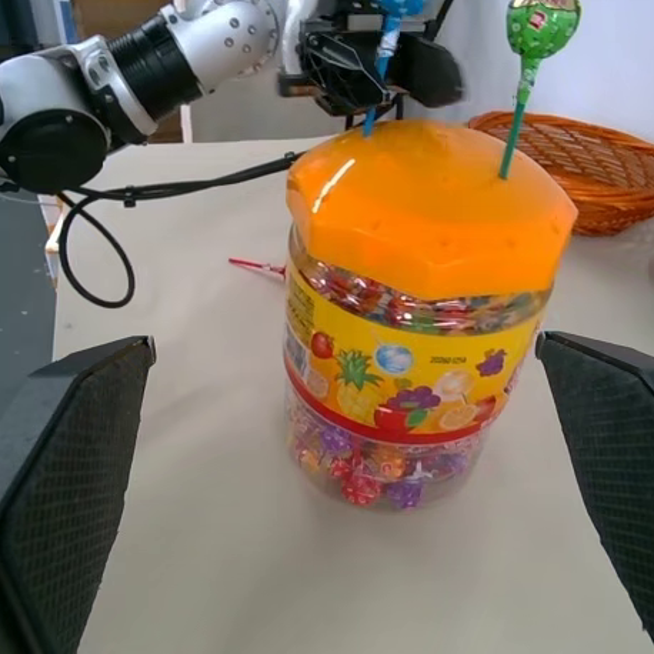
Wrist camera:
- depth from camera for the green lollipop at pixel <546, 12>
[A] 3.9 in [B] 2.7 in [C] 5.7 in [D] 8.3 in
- D
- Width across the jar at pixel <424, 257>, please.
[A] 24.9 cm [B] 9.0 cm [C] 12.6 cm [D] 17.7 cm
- C
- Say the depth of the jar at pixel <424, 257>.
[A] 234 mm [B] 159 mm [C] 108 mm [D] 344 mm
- A
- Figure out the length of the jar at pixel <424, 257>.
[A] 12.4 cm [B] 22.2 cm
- B
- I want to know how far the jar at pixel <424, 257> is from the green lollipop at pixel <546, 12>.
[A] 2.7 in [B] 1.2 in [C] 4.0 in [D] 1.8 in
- C
